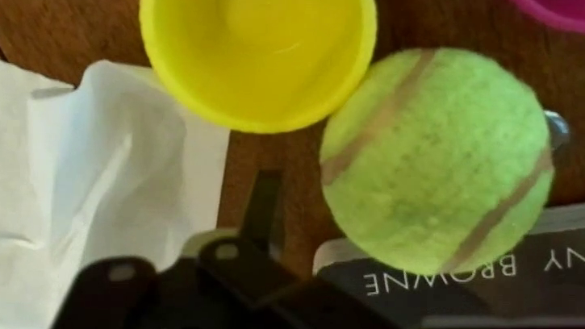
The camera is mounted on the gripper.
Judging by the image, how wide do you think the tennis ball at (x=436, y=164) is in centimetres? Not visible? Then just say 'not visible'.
approximately 5.7 cm
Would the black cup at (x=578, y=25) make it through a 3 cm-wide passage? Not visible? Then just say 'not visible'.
not visible
